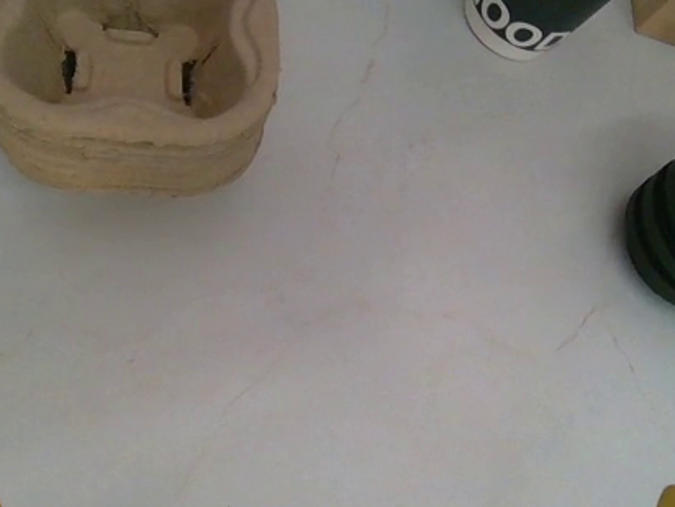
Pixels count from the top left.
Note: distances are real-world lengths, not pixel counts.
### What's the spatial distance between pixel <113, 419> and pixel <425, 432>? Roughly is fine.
136 millimetres

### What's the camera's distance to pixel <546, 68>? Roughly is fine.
401 millimetres

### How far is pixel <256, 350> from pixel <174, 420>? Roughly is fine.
46 millimetres

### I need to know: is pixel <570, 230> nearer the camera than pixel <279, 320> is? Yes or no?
No

